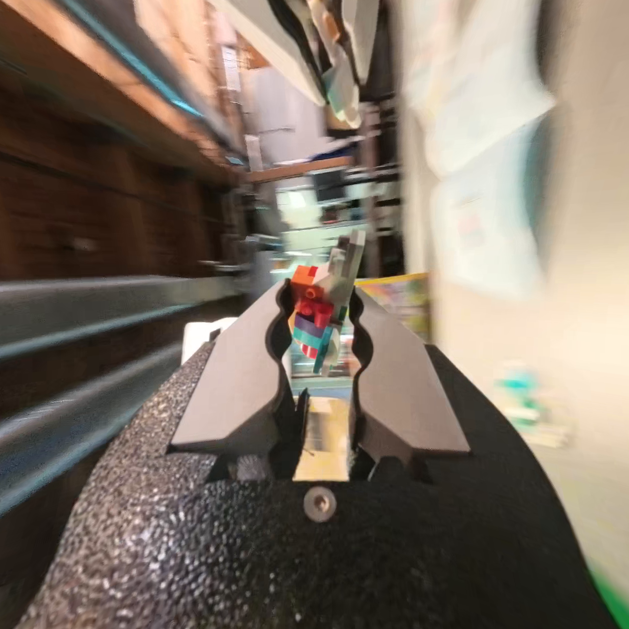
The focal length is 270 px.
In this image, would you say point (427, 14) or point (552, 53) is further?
point (427, 14)

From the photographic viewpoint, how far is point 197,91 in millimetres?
3436

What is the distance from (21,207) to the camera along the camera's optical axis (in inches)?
86.71

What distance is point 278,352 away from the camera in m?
0.11

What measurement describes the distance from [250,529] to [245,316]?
2.87 inches

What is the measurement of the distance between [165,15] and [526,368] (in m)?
5.68

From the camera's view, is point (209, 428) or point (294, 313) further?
point (294, 313)

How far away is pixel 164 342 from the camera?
3390 mm

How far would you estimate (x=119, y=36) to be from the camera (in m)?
2.30

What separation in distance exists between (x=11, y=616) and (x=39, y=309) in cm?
201.2

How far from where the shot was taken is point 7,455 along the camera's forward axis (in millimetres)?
1403

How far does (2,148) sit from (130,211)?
960mm

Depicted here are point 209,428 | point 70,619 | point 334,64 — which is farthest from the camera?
point 334,64

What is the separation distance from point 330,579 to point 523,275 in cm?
23.5

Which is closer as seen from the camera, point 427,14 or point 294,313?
point 294,313

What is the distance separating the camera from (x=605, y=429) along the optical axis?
0.15 m

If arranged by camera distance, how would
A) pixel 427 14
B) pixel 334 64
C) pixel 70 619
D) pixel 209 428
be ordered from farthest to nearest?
pixel 427 14 > pixel 334 64 > pixel 209 428 > pixel 70 619

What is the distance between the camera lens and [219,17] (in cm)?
481.0

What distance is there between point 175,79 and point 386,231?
110.98 inches

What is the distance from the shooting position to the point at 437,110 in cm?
36.0

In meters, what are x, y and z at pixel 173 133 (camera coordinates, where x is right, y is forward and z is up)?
(-1.715, 3.319, 2.184)

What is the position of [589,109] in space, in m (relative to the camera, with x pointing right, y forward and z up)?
(0.145, 0.143, 0.108)

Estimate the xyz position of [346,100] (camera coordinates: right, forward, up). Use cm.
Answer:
(1.3, 11.3, 8.8)
